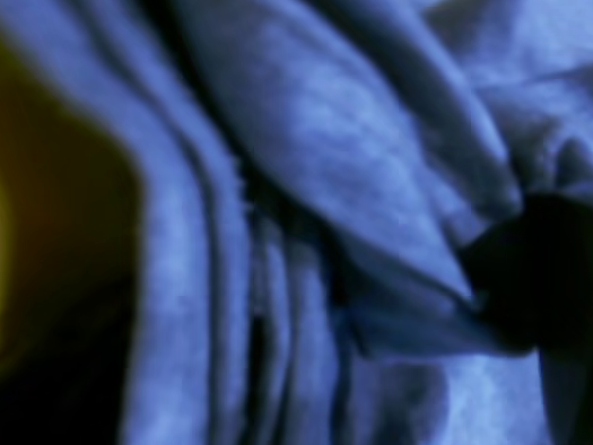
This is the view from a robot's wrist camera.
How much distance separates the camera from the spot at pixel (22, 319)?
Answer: 9.0 cm
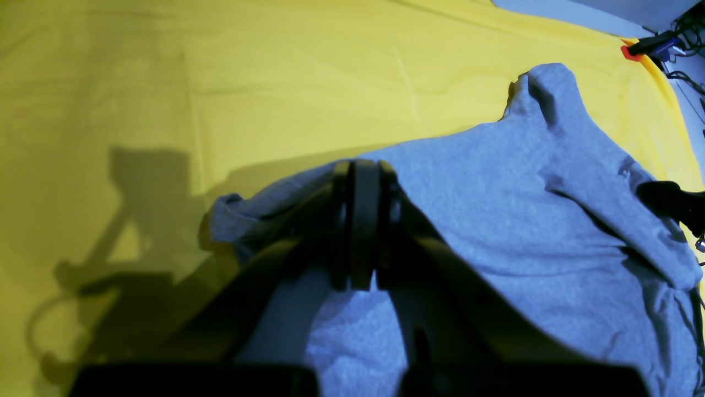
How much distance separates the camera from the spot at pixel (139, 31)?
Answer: 24.6 cm
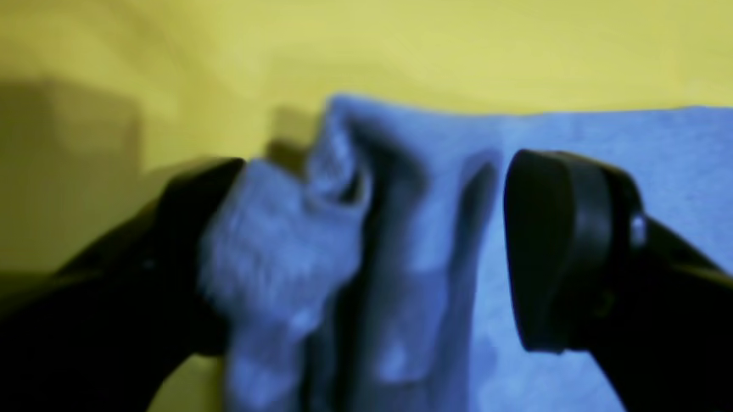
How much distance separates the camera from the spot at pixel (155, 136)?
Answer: 12.3 cm
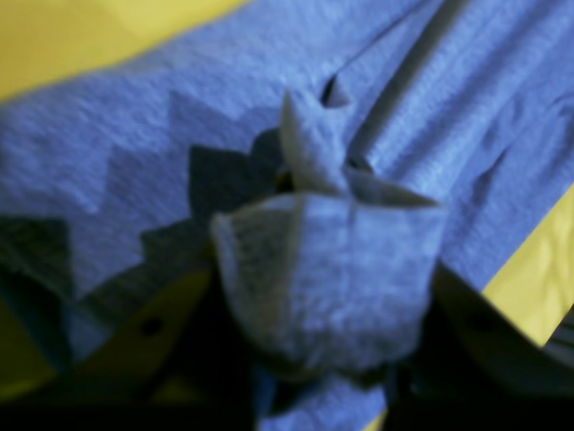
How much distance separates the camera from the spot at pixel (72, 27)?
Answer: 13.0 cm
